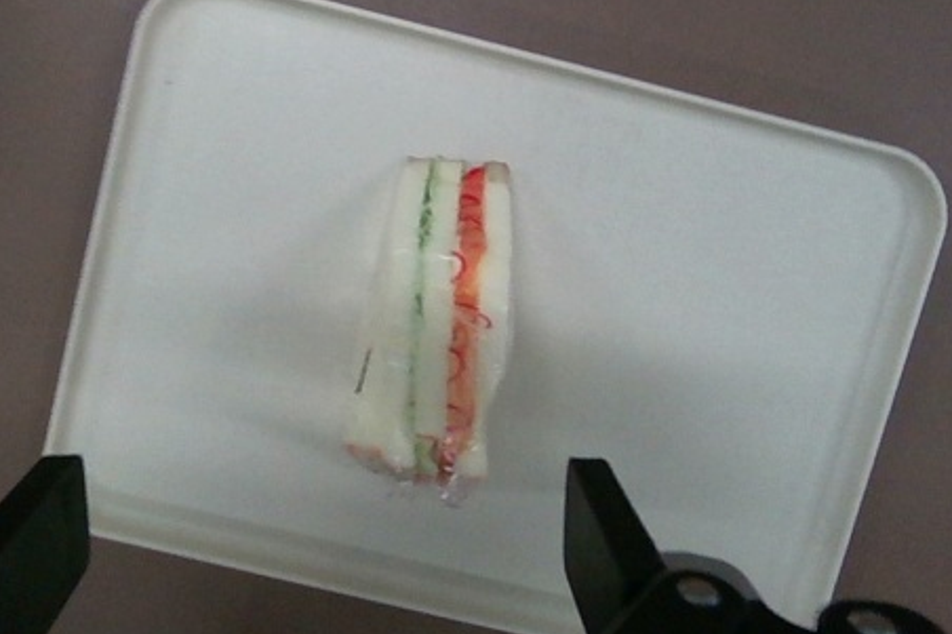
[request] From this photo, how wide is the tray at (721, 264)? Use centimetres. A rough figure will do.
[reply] The tray at (721, 264): about 27 centimetres.
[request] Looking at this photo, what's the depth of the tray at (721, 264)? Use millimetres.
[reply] 382 millimetres, roughly.
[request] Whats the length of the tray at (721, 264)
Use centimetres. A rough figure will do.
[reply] Maybe 38 centimetres.
